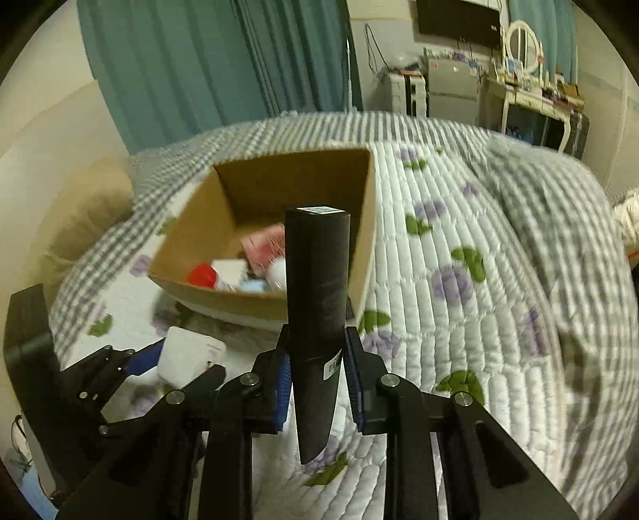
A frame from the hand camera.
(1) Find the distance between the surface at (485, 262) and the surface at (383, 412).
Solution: About 21.0 centimeters.
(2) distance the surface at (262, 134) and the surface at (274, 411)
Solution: That's roughly 63.3 centimeters.
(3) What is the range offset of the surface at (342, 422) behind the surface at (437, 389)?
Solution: 3.6 centimeters, approximately.
